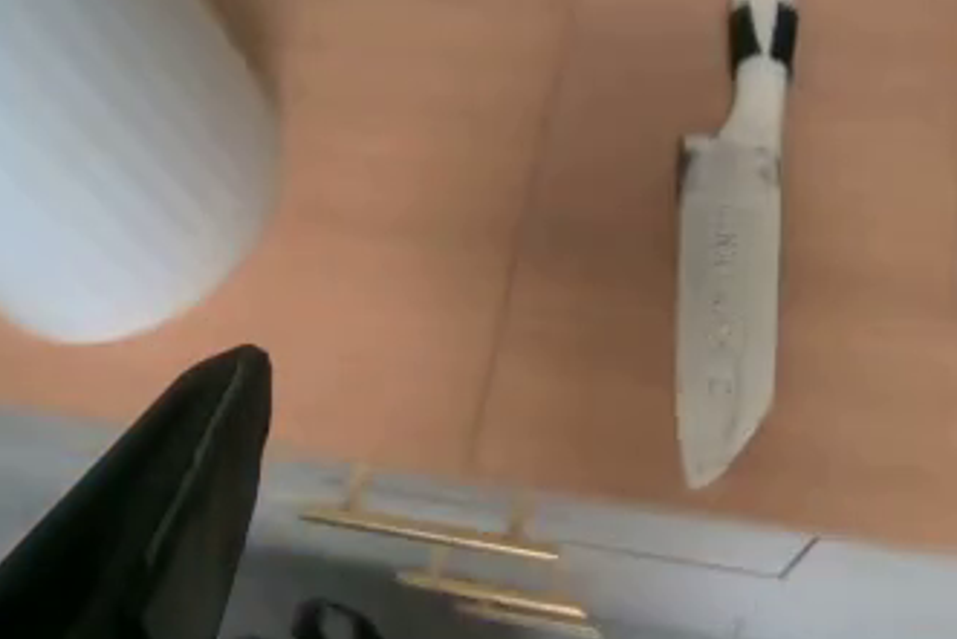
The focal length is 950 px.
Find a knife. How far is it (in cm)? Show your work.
Location: (732, 157)
Opposite edges: (681, 203), (779, 210)
Apparent size = sqrt((779 - 681)^2 + (210 - 203)^2) = 98 px
Actual size ≈ 3.9 cm
Distance = focal length * actual size / apparent size = 950 * 3.9 / 98 = 37.8 cm
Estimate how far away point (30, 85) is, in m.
0.30
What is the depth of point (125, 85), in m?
0.34
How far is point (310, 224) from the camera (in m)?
0.40
